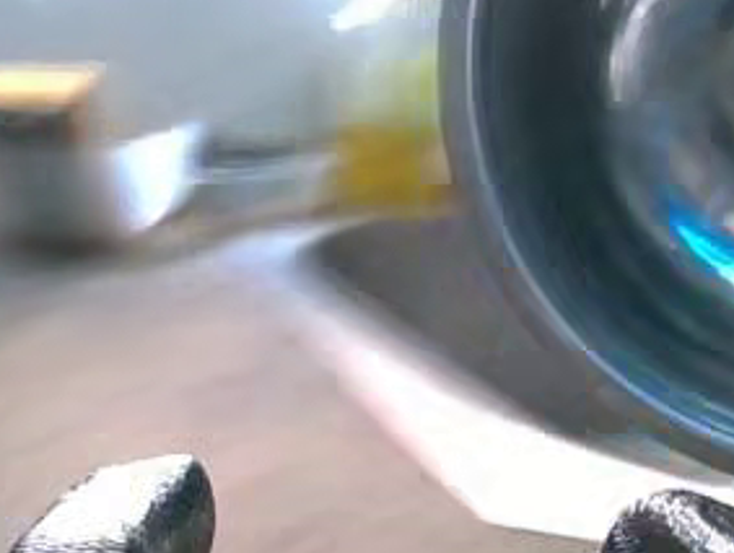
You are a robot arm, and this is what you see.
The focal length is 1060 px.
**Question:** Is the surface at (167,242) in front of the surface at (333,286), as seen from the camera? True or false?
**Answer:** false

**Question:** Hey, which is nearer the camera, the surface at (146,362) or the surface at (296,528)? Use a full sentence.
**Answer:** Of the surface at (146,362) and the surface at (296,528), the lower depth value goes to the surface at (296,528).

**Question:** I want to know how far the surface at (333,286) is from the surface at (128,434). Use a full sentence.
**Answer:** The direct distance between the surface at (333,286) and the surface at (128,434) works out to 6.1 inches.

**Question:** What's the z-distance of the surface at (372,450) from the camera? Tell me briefly.
**Answer:** The depth of the surface at (372,450) is 11.4 inches.

**Question:** Can you tell if the surface at (128,434) is more than 20 inches away from the camera? True or false?
**Answer:** false

**Question:** Work out how far the surface at (320,476) is from the camera's viewpoint. Use a full sentence.
**Answer:** The estimated depth of the surface at (320,476) from the camera is 10.8 inches.

**Question:** How far does the surface at (372,450) sit from the surface at (167,242)? Use a full sentence.
**Answer:** The surface at (372,450) lies at a distance from the surface at (167,242) of about 10.2 inches.

